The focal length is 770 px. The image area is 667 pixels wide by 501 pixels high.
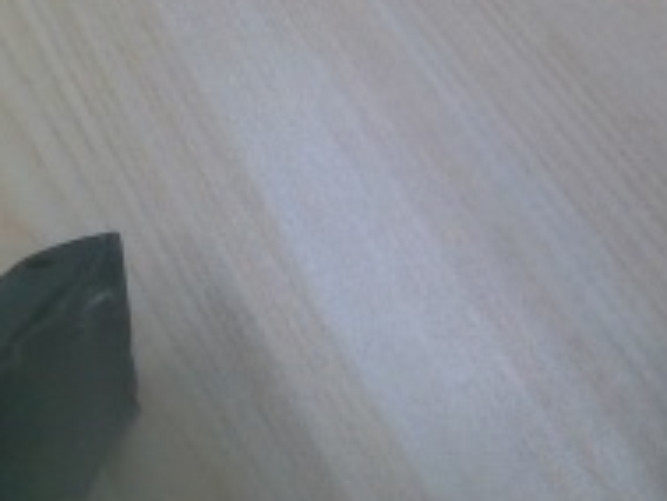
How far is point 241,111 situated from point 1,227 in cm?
4.0

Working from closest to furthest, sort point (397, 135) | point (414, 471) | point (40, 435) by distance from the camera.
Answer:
point (40, 435) < point (414, 471) < point (397, 135)

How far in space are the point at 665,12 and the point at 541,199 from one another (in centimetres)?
4.5

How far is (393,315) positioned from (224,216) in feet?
0.096

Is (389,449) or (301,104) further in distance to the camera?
(301,104)

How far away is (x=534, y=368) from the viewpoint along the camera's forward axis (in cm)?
10.1

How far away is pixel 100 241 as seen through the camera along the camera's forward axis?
89 millimetres

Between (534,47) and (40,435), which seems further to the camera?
(534,47)

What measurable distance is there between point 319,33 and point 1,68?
2.10 inches

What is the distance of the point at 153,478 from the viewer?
0.098 metres

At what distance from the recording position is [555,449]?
0.096 metres

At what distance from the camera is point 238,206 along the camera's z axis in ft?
0.378

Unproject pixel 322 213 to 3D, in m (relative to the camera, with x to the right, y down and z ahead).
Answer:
(-0.001, -0.006, 0.114)

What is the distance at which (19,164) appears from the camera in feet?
0.398

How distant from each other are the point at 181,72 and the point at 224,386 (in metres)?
0.054

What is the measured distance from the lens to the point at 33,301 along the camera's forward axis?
0.074 meters

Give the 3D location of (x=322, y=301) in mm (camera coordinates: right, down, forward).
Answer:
(-1, 7, 107)

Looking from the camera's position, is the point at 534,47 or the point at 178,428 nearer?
the point at 178,428

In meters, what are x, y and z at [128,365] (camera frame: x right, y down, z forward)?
(-0.026, 0.015, 0.101)

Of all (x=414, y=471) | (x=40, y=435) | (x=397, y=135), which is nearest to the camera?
(x=40, y=435)

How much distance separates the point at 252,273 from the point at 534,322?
4.0 centimetres

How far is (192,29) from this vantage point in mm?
131

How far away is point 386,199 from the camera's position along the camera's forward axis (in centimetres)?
11.4
